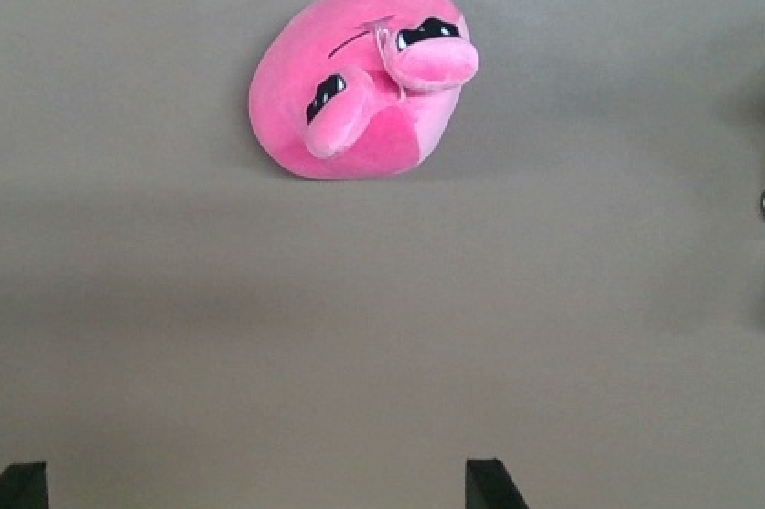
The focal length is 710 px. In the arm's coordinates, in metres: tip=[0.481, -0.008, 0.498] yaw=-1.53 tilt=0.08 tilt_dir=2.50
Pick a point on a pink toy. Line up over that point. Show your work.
Pink toy: at (359, 79)
Spot straight below the gripper: (314, 181)
Offset right in the picture ~ 0.035 m
Offset up in the picture ~ 0.092 m
Picture right, in the arm's axes = (cos(yaw), sin(yaw)) = (cos(-1.53), sin(-1.53)) = (0.041, -0.999)
Picture up, in the arm's axes = (-sin(yaw), cos(yaw)) = (0.999, 0.041)
Move = offset right * picture right + offset up * picture up = 0.035 * (0.041, -0.999) + 0.092 * (0.999, 0.041) = (0.093, -0.031) m
Target = tip + move = (0.481, -0.008) + (0.093, -0.031) = (0.574, -0.039) m
Distance to move = sqrt(0.093**2 + (-0.031)**2) = 0.098 m
Lined up before moving (within 0.02 m)? 0.098 >= 0.02, so no
